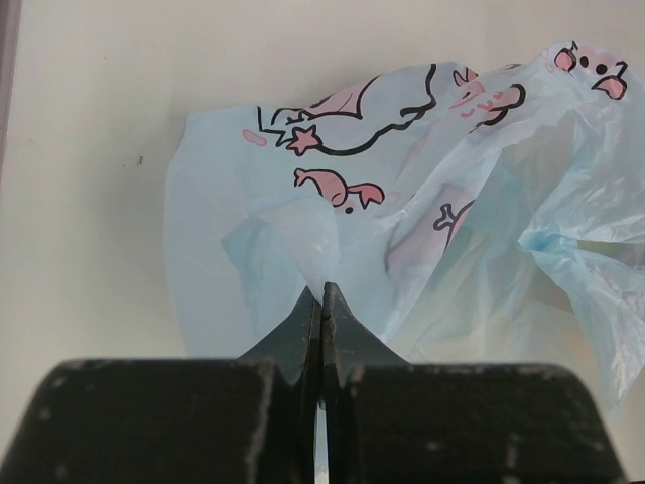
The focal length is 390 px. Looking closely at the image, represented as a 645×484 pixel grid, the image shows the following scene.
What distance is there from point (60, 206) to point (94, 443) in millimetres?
370

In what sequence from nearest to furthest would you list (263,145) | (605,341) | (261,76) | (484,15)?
(605,341) < (263,145) < (261,76) < (484,15)

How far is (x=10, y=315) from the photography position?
31.6 centimetres

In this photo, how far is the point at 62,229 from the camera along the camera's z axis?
13.00 inches

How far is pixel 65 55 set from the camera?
1.116 ft

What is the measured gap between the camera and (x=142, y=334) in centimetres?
34.0

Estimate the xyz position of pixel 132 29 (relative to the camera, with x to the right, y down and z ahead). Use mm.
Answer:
(-175, -193, 355)

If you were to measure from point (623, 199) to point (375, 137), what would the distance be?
0.186 m

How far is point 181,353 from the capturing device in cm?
34.5

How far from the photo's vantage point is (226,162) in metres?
0.330

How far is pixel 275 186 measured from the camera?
0.312 metres

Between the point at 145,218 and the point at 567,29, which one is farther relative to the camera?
the point at 567,29

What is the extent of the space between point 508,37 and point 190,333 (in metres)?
0.479

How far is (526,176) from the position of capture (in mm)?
330

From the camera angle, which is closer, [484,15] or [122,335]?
[122,335]

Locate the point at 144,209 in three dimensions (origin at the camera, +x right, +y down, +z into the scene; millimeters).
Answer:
(-160, -28, 347)

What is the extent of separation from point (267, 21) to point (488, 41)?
25.8 centimetres
